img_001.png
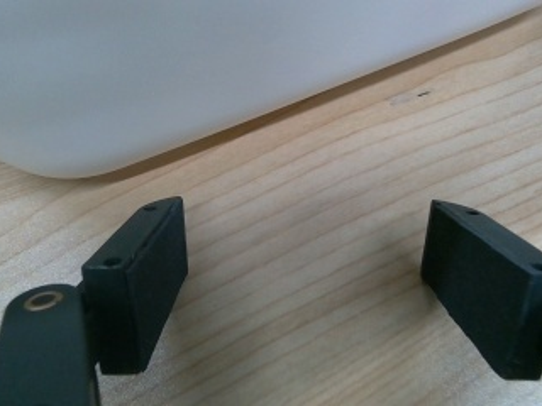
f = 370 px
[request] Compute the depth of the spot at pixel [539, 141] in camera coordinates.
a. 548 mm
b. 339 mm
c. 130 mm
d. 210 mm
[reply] c
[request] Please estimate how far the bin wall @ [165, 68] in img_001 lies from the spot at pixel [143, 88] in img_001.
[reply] 8 mm.
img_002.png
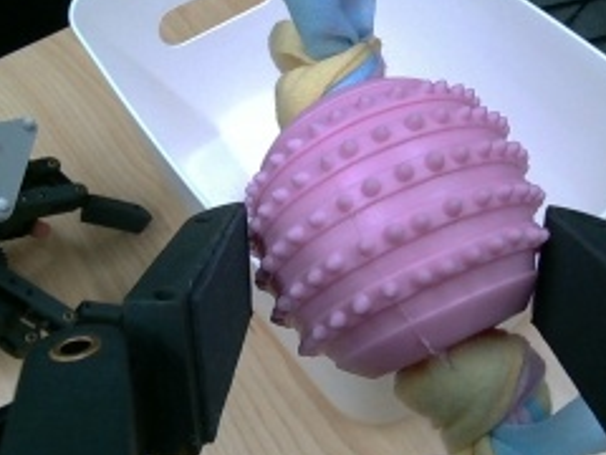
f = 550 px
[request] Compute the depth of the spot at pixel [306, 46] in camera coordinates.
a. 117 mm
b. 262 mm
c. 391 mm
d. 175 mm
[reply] a
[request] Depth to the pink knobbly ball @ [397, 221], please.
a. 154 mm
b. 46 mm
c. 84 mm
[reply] c
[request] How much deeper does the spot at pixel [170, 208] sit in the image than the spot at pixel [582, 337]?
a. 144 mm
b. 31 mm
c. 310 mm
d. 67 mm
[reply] c
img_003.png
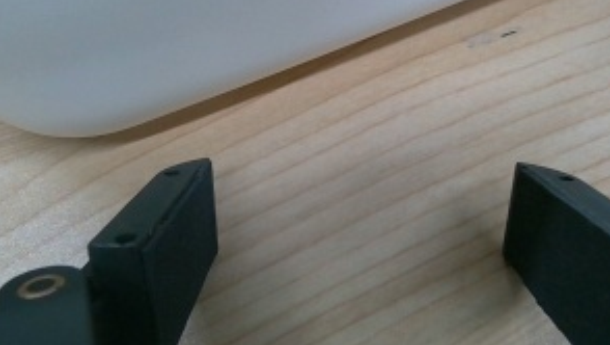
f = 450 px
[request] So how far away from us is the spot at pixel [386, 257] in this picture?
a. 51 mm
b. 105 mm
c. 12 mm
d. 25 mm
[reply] b
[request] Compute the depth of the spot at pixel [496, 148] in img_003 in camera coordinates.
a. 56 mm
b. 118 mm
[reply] b
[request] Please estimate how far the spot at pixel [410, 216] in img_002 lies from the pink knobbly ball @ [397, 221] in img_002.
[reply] 2 mm.
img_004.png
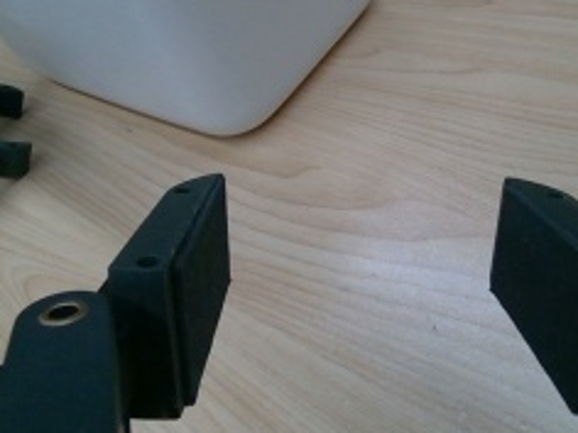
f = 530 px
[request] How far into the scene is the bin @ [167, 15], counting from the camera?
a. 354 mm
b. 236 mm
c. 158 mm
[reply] b
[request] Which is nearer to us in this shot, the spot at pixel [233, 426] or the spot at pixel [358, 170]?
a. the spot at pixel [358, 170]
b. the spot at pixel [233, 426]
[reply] b
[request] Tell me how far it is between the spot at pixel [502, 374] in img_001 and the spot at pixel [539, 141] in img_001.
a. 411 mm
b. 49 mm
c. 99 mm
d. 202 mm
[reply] c
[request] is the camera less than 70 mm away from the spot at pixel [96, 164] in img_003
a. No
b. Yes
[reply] a
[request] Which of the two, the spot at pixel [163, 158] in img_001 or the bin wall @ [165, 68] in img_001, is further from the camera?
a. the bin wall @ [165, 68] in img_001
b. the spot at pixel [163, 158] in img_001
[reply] b
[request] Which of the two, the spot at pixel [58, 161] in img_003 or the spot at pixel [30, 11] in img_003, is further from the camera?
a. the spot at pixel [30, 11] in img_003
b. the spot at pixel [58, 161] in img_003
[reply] b
